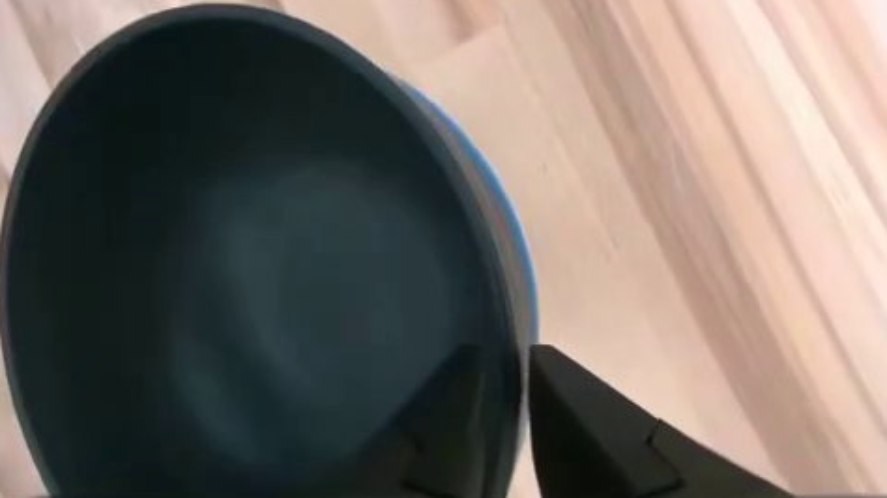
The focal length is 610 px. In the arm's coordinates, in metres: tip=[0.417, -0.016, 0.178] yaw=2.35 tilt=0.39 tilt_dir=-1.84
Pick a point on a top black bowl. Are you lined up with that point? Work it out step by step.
Top black bowl: pixel (246, 251)
Going straight down, the gripper lands at: (554, 295)
Offset right in the picture ≈ -0.086 m
Offset up in the picture ≈ 0.020 m
Picture right, in the arm's axes = (cos(yaw), sin(yaw)) = (cos(2.35), sin(2.35)) = (-0.703, 0.711)
Picture up, in the arm's axes = (-sin(yaw), cos(yaw)) = (-0.711, -0.703)
Move = offset right * picture right + offset up * picture up = -0.086 * (-0.703, 0.711) + 0.020 * (-0.711, -0.703) = (0.046, -0.075) m
New position = tip + move = (0.417, -0.016) + (0.046, -0.075) = (0.463, -0.091) m
Length of the move = sqrt(0.046^2 + (-0.075)^2) = 0.088 m
Lined up (within 0.02 m)? 0.088 >= 0.02, so no
